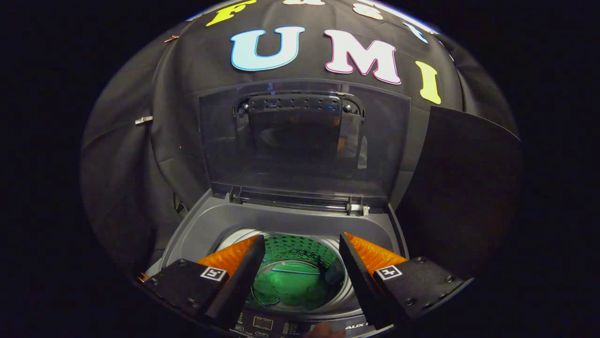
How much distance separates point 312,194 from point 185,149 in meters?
0.71

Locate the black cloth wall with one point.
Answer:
(178, 84)

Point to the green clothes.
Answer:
(293, 287)

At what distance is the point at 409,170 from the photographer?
0.69 meters

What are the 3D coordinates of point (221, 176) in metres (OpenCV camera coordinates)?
(-0.152, 0.002, 0.255)

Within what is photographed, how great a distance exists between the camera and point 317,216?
0.806ft

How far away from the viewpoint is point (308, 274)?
8.69 inches

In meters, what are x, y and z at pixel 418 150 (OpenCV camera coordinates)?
(0.601, -0.146, 0.632)

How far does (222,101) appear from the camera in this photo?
0.631 feet

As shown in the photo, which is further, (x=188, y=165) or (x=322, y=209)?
(x=188, y=165)

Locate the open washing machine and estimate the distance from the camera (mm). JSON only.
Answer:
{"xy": [281, 220], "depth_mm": 254}

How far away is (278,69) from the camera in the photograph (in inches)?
17.52

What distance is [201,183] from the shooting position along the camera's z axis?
0.69 m

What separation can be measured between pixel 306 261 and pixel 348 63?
74.2 cm

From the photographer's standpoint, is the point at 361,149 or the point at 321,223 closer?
the point at 361,149

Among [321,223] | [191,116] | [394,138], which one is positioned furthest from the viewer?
[191,116]

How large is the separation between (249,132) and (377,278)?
24.4 centimetres

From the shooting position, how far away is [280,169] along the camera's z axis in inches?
9.55

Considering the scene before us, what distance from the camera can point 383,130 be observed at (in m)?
0.20

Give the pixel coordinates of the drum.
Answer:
[304,246]

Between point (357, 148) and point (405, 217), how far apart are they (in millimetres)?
176

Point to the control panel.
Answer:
[276,325]

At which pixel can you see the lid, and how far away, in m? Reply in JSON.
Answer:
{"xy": [304, 141], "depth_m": 0.217}
